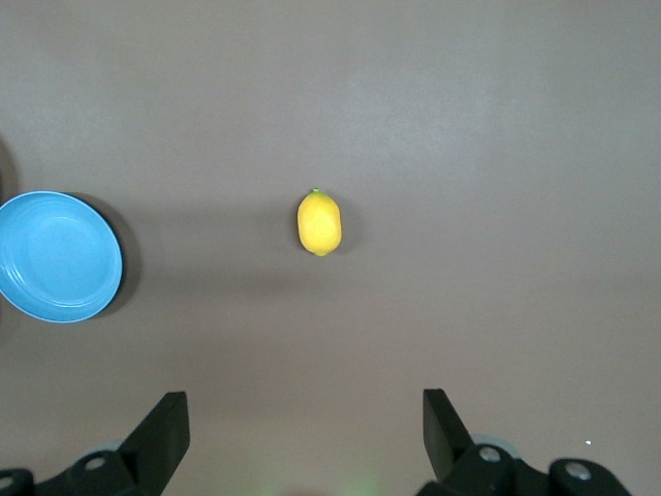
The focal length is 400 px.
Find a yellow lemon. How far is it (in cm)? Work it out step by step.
Position in the image: (320, 226)
Endpoints: (316, 188), (322, 255)
Apparent size = sqrt((322 - 316)^2 + (255 - 188)^2) = 67 px
Real size: about 9.4 cm
Distance from the camera = focal length * real size / apparent size = 400 * 9.4 / 67 = 56.1 cm
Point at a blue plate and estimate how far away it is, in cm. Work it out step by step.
Position in the image: (60, 255)
Endpoints: (60, 193), (60, 322)
Apparent size = 322 - 193 = 129 px
Real size: about 19.7 cm
Distance from the camera = focal length * real size / apparent size = 400 * 19.7 / 129 = 61.1 cm
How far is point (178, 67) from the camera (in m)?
0.547
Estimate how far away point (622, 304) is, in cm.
62.0
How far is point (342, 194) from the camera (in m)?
0.585
